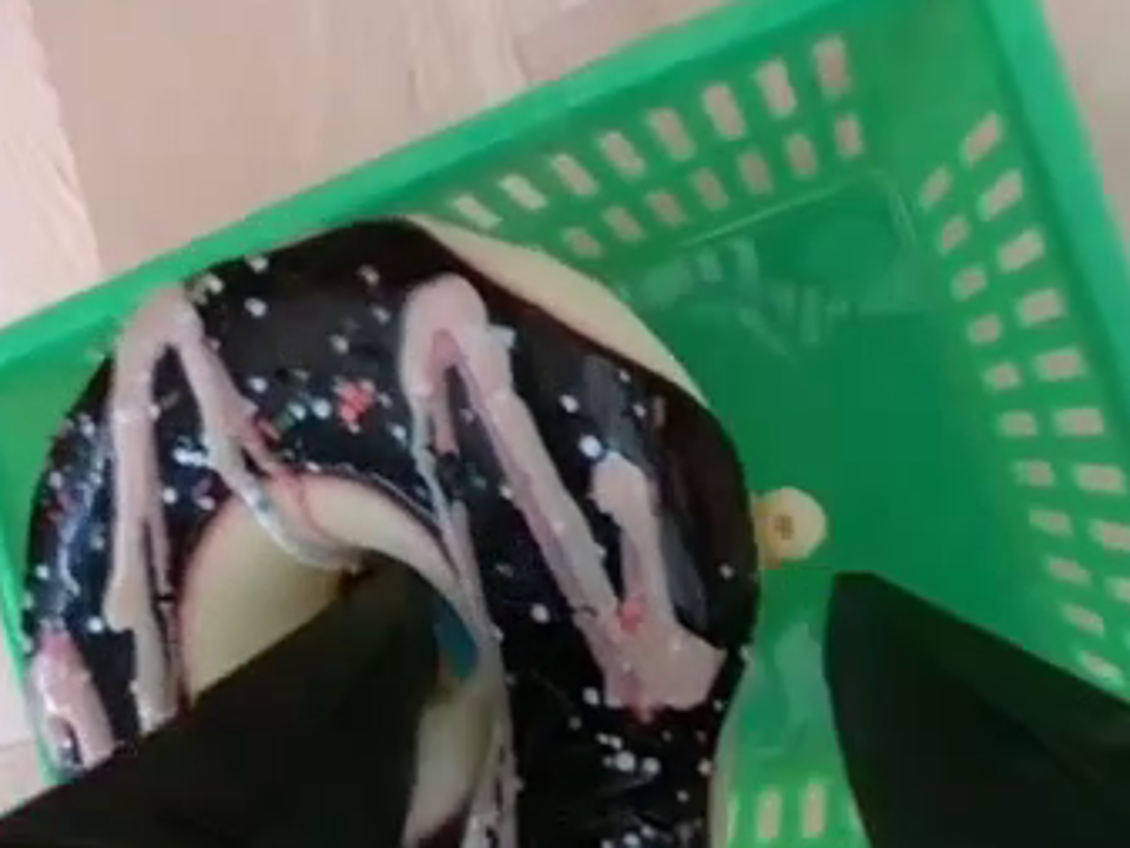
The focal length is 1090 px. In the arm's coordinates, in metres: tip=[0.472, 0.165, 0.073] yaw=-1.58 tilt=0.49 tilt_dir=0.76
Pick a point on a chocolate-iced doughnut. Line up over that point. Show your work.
Chocolate-iced doughnut: pixel (444, 457)
Where the gripper would land: (622, 622)
Offset right in the image ≈ -0.009 m
Offset up in the image ≈ 0.018 m
Image right, in the arm's axes = (cos(yaw), sin(yaw)) = (cos(-1.58), sin(-1.58)) = (-0.009, -1.000)
Image up, in the arm's axes = (-sin(yaw), cos(yaw)) = (1.000, -0.009)
Move = offset right · image right + offset up · image up = -0.009 · (-0.009, -1.000) + 0.018 · (1.000, -0.009) = (0.018, 0.009) m
New position = tip + move = (0.472, 0.165) + (0.018, 0.009) = (0.490, 0.174) m
Distance to move = √(0.018² + 0.009²) = 0.02012 m
Already lined up (within 0.02 m)? 0.02012 ≥ 0.02, so no
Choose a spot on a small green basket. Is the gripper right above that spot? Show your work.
Small green basket: pixel (1017, 323)
Where the gripper would land: (622, 622)
Offset right in the image ≈ 0.040 m
Offset up in the image ≈ 0.033 m
Image right, in the arm's axes = (cos(yaw), sin(yaw)) = (cos(-1.58), sin(-1.58)) = (-0.009, -1.000)
Image up, in the arm's axes = (-sin(yaw), cos(yaw)) = (1.000, -0.009)
Move = offset right · image right + offset up · image up = 0.040 · (-0.009, -1.000) + 0.033 · (1.000, -0.009) = (0.033, -0.040) m
New position = tip + move = (0.472, 0.165) + (0.033, -0.040) = (0.505, 0.125) m
Distance to move = √(0.033² + (-0.040)²) = 0.052 m
Lined up (within 0.02 m)? 0.052 ≥ 0.02, so no
